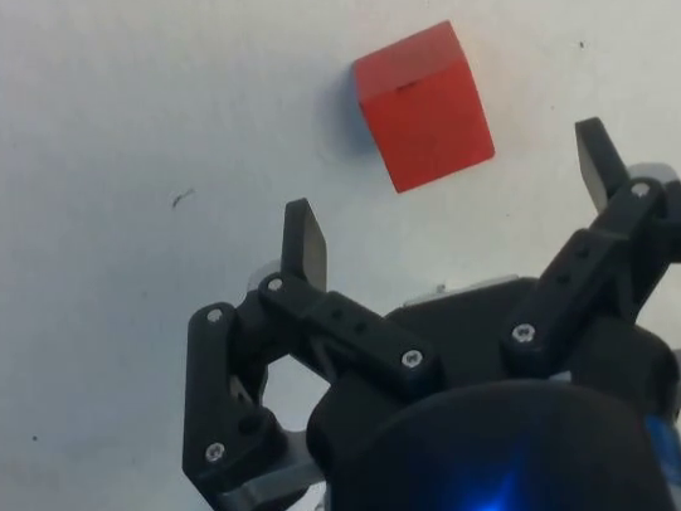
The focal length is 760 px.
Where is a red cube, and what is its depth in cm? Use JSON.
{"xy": [423, 106], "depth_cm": 33.0}
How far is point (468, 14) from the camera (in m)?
0.359
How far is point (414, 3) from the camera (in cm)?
35.6
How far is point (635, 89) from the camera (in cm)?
38.4
